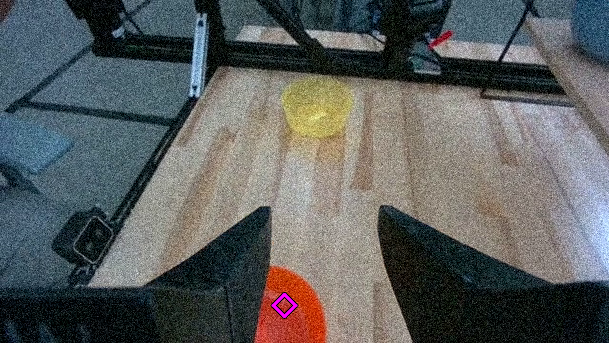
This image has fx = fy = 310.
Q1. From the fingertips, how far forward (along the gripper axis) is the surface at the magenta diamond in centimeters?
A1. 16.3

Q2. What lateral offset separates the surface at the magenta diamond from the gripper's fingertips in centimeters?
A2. left by 2.9

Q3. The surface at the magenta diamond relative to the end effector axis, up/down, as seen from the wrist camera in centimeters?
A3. down by 19.4

